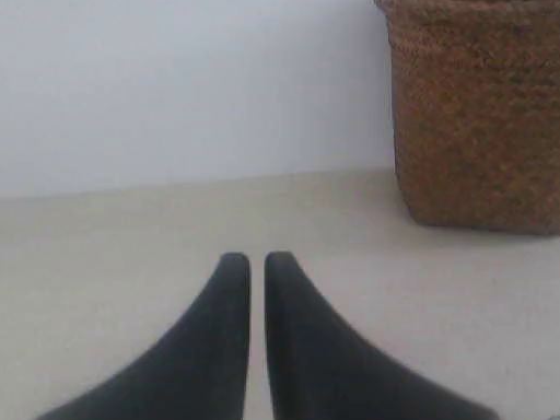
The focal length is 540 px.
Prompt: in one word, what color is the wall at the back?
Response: white

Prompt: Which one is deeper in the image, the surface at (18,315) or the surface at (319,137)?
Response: surface at (319,137)

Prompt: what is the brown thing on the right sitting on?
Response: it's sitting on a pale, flat surface in front of a white wall.

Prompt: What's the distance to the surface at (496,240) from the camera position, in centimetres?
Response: 54.3

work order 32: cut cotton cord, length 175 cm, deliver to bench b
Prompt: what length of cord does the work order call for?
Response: the work order calls for 175 cm of cord.

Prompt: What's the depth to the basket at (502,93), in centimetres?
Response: 46.4

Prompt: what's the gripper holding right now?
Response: nothing, it's empty

